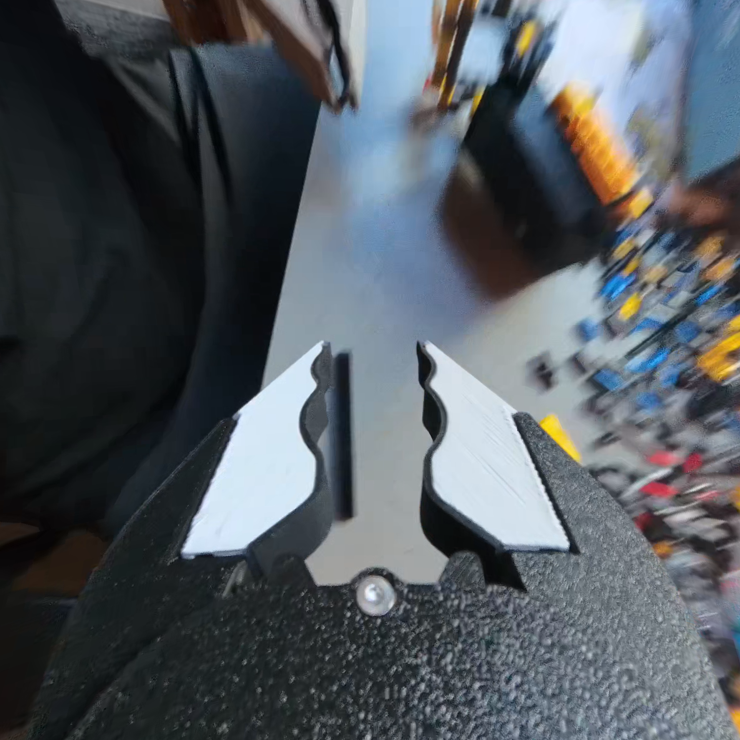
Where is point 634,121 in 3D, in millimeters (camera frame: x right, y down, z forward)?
(193, -180, 245)

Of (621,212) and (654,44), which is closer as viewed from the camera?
(621,212)

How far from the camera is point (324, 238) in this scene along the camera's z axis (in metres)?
0.223

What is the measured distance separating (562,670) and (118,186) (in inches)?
11.68

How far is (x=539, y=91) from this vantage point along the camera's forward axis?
171 mm

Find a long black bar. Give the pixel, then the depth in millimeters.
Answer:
[343, 435], 209 millimeters

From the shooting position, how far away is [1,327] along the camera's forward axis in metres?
0.166

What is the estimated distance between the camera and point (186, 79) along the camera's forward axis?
0.310 metres

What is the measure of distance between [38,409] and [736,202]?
0.486 meters

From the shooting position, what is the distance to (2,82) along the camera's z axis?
0.540ft

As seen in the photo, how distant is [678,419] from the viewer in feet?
0.739

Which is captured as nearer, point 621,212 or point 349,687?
point 349,687

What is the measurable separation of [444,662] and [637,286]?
274 mm

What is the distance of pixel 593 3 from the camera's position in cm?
24.4

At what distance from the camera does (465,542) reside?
0.217ft

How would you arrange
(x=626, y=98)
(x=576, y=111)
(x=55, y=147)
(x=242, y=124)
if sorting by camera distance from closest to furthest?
(x=576, y=111) → (x=55, y=147) → (x=626, y=98) → (x=242, y=124)

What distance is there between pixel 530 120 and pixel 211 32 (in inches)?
43.52

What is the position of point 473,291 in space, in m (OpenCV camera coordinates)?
(0.071, -0.052, 0.227)
